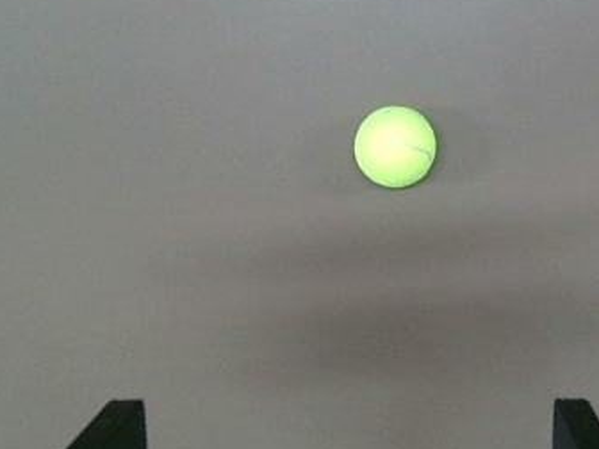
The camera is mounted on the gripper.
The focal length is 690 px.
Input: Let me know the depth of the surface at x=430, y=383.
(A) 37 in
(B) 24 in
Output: (B)
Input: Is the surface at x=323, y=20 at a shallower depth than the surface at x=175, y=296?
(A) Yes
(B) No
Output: (A)
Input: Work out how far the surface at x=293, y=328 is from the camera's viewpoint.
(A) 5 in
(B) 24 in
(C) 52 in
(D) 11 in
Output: (B)
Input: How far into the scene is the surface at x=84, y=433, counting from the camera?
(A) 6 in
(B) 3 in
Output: (A)
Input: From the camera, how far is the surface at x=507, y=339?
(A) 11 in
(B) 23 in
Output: (B)
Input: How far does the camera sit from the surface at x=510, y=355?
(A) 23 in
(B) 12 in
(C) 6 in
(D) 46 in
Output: (A)
